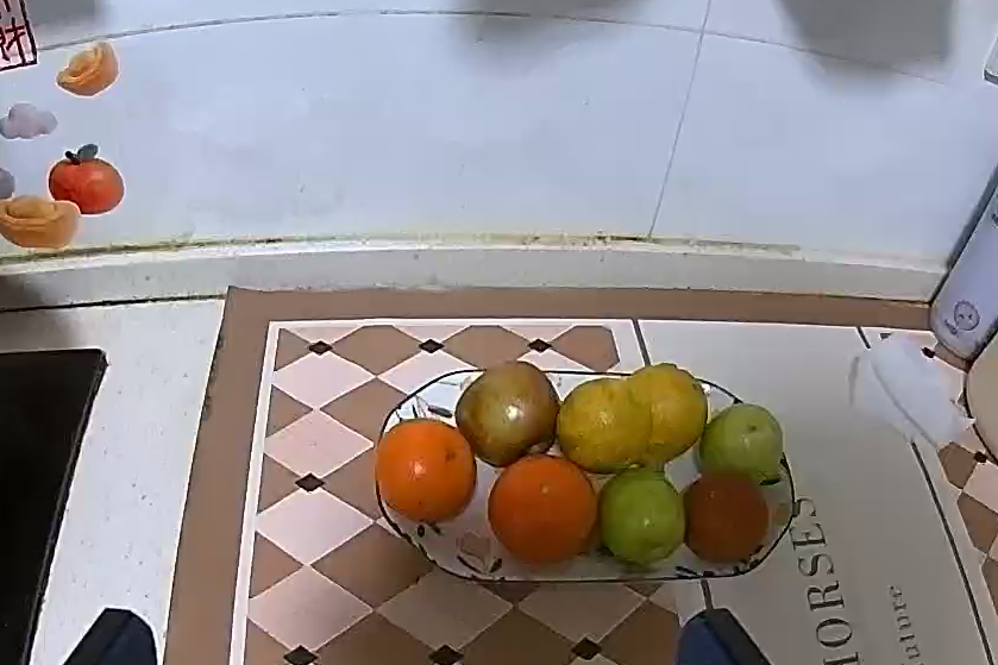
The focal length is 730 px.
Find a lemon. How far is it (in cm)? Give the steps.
Position in the image: (601, 418)
Edges: (572, 392), (632, 463)
Apparent size = sqrt((632 - 572)^2 + (463 - 392)^2) = 93 px
True size ≈ 5.5 cm
Distance = focal length * true size / apparent size = 730 * 5.5 / 93 = 43.2 cm
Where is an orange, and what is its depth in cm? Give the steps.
Position in the image: (541, 509)
Edges: (518, 460), (568, 558)
Apparent size = sqrt((568 - 518)^2 + (558 - 460)^2) = 110 px
True size ≈ 6.4 cm
Distance = focal length * true size / apparent size = 730 * 6.4 / 110 = 42.5 cm
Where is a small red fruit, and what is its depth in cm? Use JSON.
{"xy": [80, 176], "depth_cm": 49.8}
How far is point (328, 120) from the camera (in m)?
0.479
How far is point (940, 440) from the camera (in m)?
0.489
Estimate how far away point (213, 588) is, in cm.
43.1
